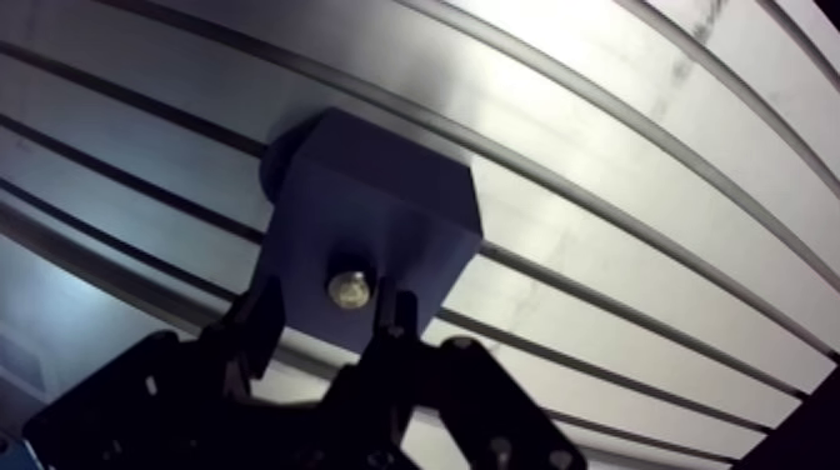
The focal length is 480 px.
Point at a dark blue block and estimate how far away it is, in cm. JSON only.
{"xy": [371, 196], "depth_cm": 16.6}
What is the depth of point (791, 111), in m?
0.20
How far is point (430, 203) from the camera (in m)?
0.17
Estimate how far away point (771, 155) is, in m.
0.22
